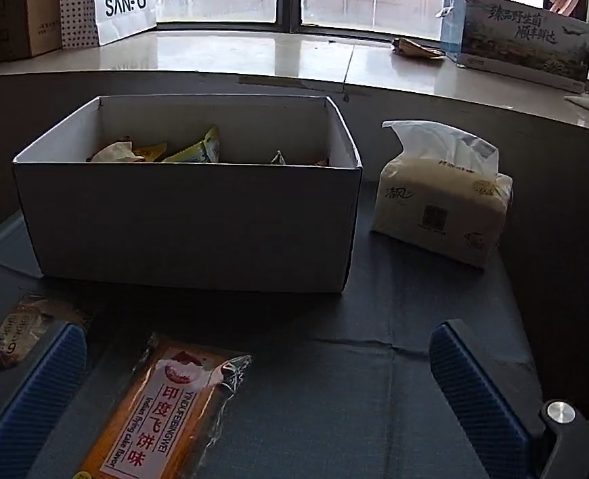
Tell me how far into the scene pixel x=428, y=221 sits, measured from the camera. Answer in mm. 412 mm
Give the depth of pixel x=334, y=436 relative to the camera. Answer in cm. 25.1 cm
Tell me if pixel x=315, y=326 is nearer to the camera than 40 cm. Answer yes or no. Yes
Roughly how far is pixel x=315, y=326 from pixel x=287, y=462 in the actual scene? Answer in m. 0.123 m
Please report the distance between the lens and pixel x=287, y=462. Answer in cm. 23.3 cm
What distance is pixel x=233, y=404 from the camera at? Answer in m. 0.266 m
